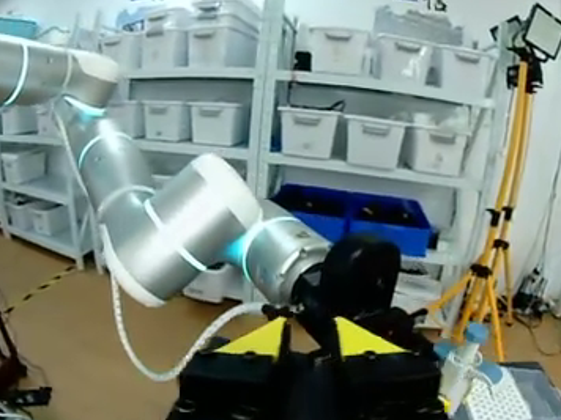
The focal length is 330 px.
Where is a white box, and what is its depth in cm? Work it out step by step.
Location: (308, 128)
Edge pixels: (282, 130), (335, 135)
Size in pixels = sqrt((335 - 282)**2 + (135 - 130)**2) = 53 px
True size ~ 25.4 cm
Depth = focal length * true size / size in pixels = 330 * 25.4 / 53 = 158.2 cm
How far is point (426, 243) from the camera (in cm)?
160.0
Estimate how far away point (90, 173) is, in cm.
36.5
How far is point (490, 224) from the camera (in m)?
1.448
